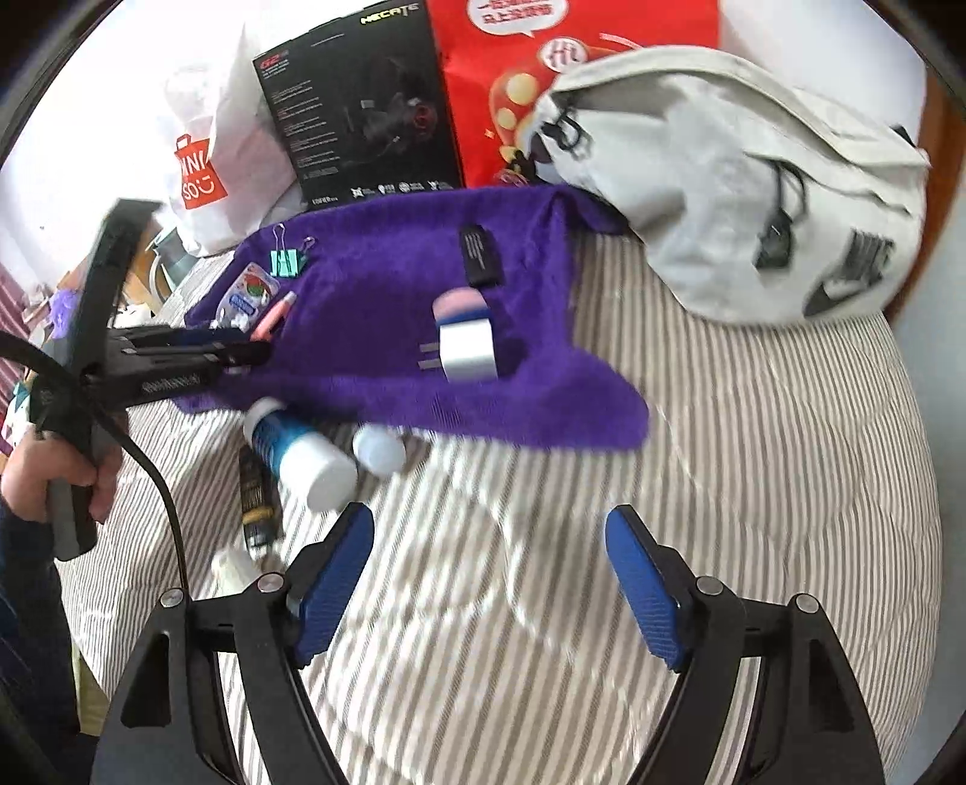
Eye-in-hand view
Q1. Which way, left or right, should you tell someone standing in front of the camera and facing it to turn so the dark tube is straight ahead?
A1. Right.

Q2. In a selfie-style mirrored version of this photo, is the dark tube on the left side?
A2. No.

